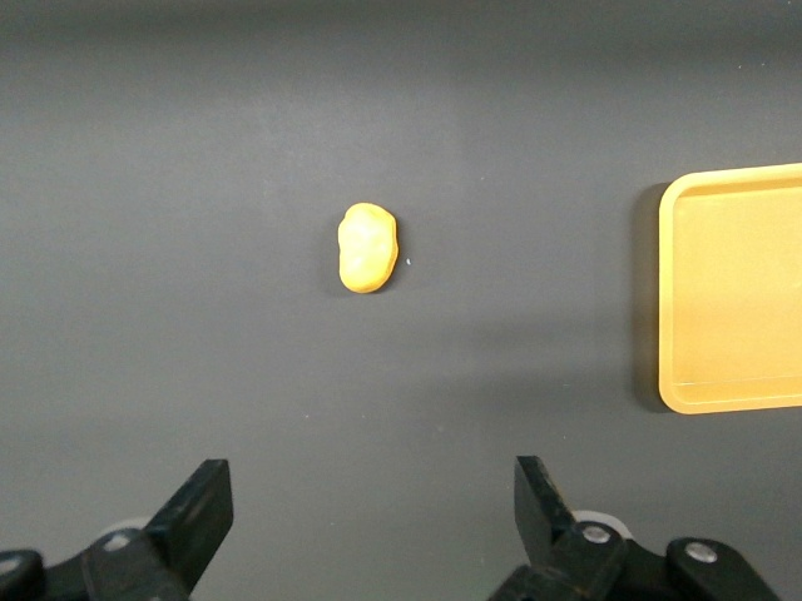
Q: Moving the potato toward the tray located at (x=733, y=292): is that a move to the left or to the right in this view?
A: right
Q: Is a gripper opening of 2 centimetres wide enough to fit around the potato? Reply YES or NO.
A: NO
